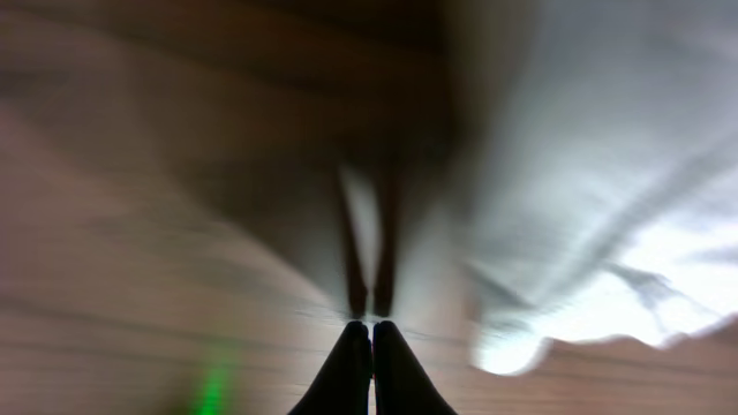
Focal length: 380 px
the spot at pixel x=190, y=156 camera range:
6.4 cm
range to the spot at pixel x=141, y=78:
5.5 cm
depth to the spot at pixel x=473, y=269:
8.5 cm
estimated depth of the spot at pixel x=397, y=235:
7.6 cm
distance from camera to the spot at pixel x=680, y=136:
6.4 cm
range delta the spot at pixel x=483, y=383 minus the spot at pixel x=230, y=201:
5.4 cm
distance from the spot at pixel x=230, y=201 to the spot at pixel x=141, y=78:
2.5 cm
